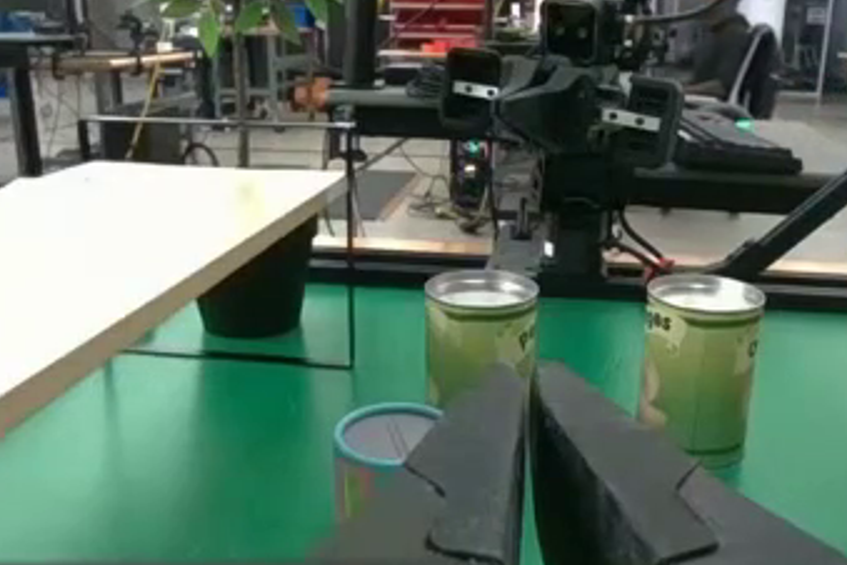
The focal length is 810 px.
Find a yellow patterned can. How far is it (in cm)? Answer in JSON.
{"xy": [703, 326], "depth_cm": 45.2}
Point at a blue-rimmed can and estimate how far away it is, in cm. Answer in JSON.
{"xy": [381, 431], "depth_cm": 38.6}
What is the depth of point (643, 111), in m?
0.569
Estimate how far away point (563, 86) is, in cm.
54.2
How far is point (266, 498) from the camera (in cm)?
43.2
